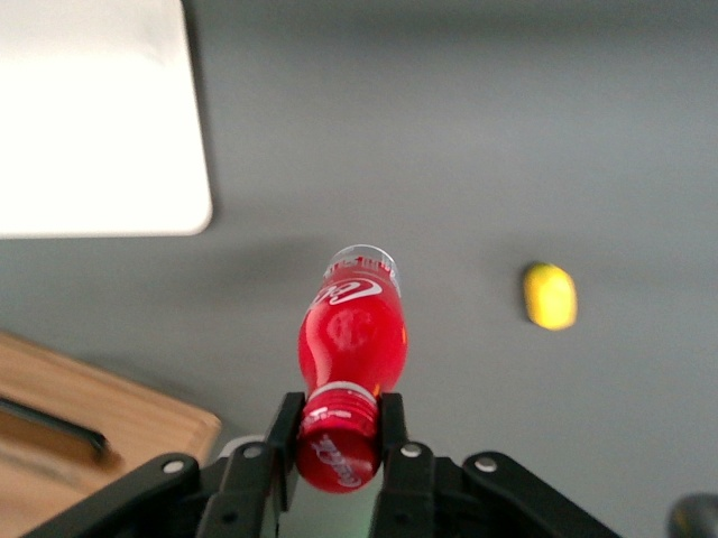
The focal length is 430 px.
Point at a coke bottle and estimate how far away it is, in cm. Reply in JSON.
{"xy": [350, 354], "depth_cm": 16.7}
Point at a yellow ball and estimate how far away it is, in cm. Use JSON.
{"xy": [550, 294], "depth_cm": 49.0}
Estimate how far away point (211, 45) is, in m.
0.444
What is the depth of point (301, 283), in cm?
53.6
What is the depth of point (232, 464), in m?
0.103
